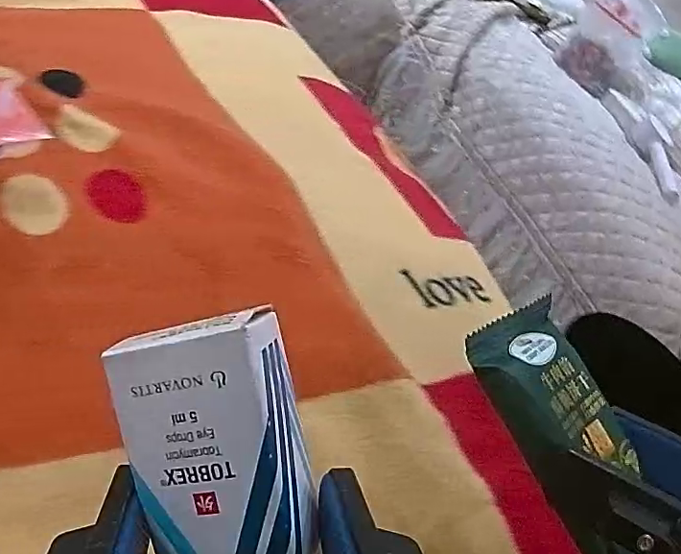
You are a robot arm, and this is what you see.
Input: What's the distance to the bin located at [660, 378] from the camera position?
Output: 426 millimetres
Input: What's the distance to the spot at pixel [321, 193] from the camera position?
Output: 312 millimetres
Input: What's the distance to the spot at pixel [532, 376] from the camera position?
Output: 171 millimetres
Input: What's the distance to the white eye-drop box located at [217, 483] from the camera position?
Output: 96 millimetres
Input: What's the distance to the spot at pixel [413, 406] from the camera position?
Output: 237 millimetres
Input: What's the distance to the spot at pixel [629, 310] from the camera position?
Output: 788 millimetres
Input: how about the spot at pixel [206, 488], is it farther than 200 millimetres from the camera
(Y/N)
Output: N
